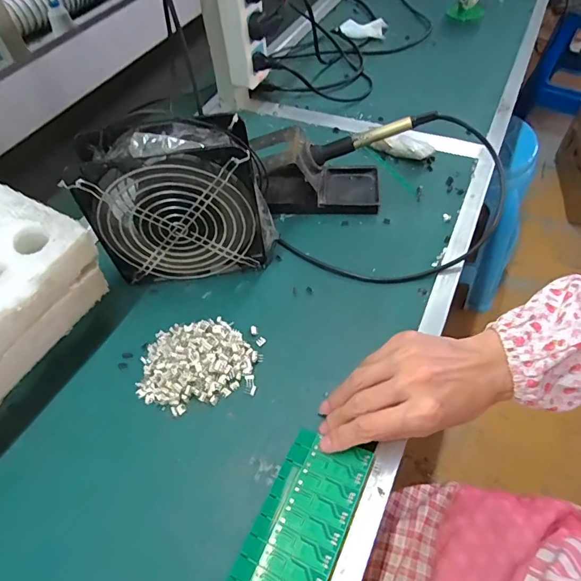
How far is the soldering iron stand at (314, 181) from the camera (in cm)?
48.2
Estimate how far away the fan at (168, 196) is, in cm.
39.9
